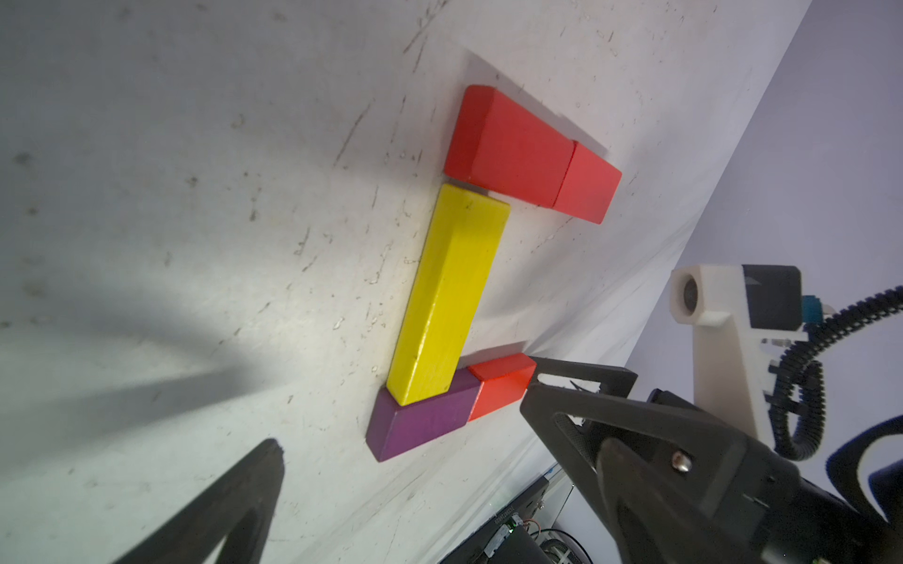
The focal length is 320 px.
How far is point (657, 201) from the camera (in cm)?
28.1
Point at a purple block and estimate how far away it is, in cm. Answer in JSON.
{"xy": [402, 427], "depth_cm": 14.5}
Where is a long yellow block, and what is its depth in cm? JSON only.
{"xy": [468, 216], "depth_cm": 11.6}
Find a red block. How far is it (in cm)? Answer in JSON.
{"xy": [506, 374], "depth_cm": 19.2}
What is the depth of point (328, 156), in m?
0.089
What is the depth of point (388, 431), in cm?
14.2
